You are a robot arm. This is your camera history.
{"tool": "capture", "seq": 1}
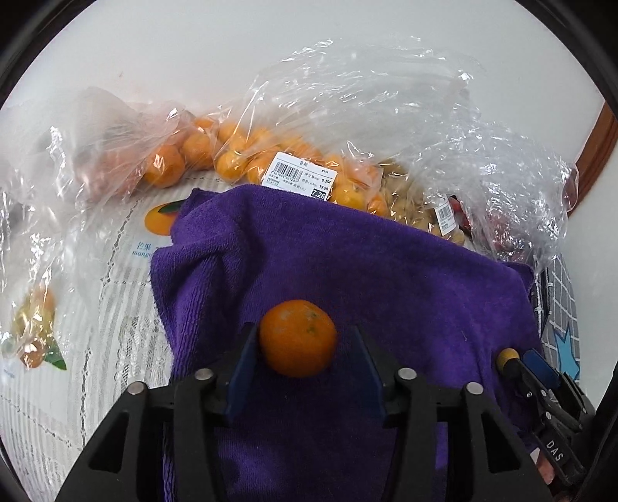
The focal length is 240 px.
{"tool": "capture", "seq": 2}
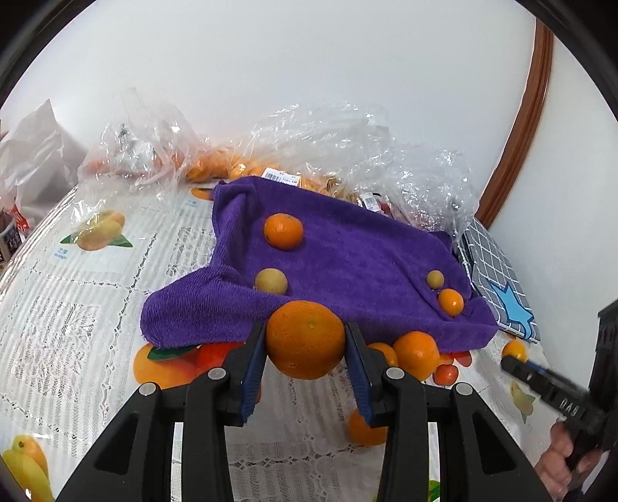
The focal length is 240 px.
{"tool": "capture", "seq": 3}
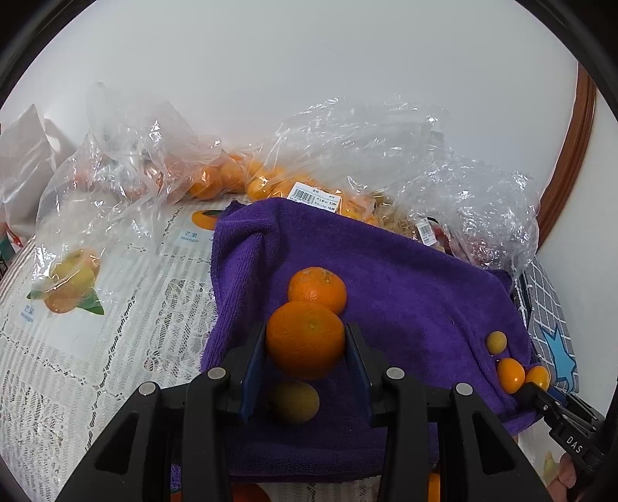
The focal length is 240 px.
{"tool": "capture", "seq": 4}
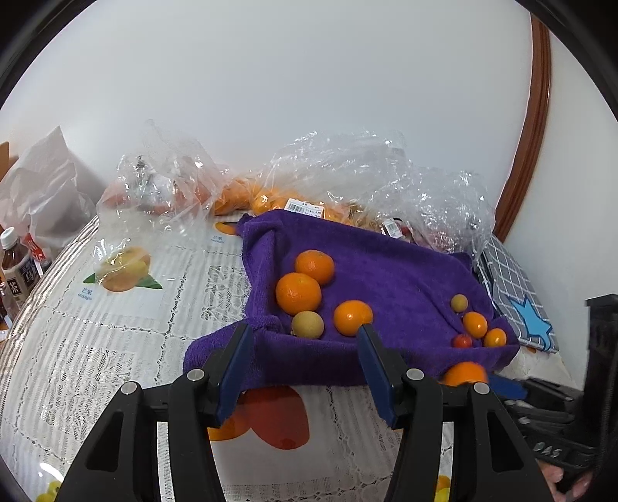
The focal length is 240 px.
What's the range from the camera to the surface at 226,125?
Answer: 352 mm
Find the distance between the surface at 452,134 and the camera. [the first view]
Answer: 205 mm
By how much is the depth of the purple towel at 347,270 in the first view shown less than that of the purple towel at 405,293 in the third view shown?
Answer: 49 mm
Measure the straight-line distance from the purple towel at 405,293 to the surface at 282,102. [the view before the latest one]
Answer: 296 mm
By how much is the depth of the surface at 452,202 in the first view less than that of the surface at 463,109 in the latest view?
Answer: 162 mm
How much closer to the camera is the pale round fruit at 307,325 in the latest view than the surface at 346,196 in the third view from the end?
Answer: 193 mm
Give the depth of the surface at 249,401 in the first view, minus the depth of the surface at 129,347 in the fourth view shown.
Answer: -22 mm
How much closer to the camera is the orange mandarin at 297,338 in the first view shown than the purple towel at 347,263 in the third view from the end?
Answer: 163 mm
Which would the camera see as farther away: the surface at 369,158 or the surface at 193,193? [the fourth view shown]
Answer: the surface at 369,158
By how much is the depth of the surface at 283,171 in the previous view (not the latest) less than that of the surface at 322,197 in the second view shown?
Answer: 50 mm
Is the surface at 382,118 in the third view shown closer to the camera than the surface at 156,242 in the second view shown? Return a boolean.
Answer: false
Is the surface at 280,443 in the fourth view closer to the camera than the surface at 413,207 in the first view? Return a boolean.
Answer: true
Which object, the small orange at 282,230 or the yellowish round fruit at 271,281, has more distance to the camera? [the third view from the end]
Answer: the small orange
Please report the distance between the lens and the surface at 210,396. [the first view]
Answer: 66 mm
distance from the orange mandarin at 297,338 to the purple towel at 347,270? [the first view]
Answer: 83 mm
